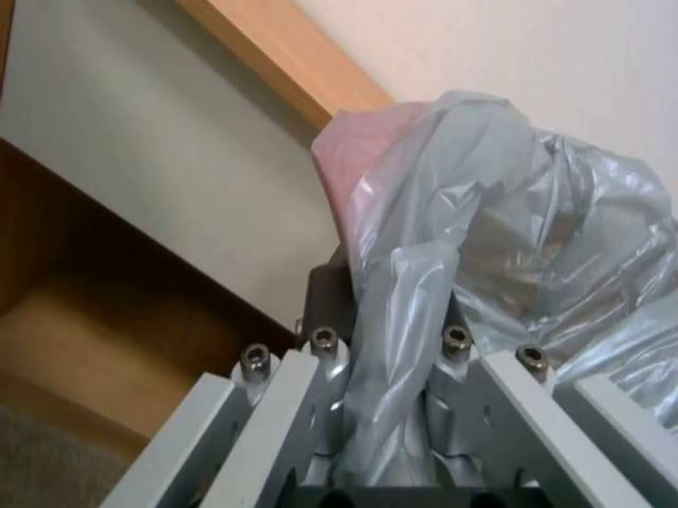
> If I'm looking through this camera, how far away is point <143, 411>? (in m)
It's 0.432 m away.
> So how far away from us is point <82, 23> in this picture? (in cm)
I'd estimate 22.7 cm.
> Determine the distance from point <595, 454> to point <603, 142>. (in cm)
70.8 cm
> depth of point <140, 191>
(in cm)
The camera is 27.4 cm from point <140, 191>.
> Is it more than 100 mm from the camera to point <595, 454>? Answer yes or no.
No
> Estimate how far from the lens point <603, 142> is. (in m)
It's 0.605 m away.
